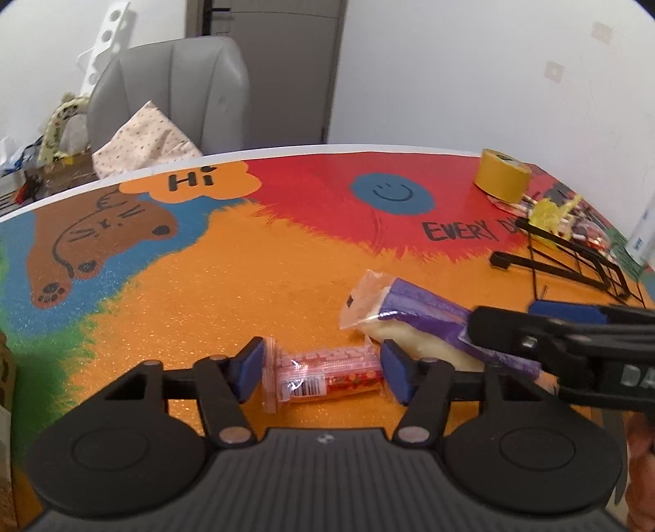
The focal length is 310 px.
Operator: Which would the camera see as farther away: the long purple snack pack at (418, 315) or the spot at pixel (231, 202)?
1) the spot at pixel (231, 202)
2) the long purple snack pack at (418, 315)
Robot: 1
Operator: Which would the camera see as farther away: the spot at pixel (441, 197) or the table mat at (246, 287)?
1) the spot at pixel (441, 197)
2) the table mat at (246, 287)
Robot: 1
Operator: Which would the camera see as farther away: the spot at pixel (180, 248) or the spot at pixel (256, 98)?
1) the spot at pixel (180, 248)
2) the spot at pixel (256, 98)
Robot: 2
